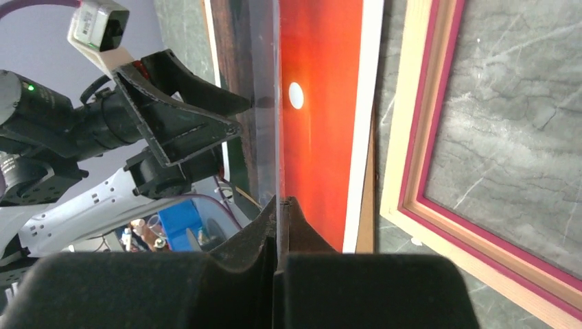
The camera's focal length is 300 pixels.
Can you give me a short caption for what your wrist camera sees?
A wrist camera looks past its dark gripper at frames and flat panels on a grey veined surface, with another robot arm nearby.
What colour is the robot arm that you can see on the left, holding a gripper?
The gripper and the joints next to it are black.
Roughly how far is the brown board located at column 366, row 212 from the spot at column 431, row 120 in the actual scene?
10.9 cm
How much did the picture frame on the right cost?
I can't tell.
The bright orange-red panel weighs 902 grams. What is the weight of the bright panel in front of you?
It weighs 902 grams.
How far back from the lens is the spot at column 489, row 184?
17.2 cm
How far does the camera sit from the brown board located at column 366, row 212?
26.5 cm
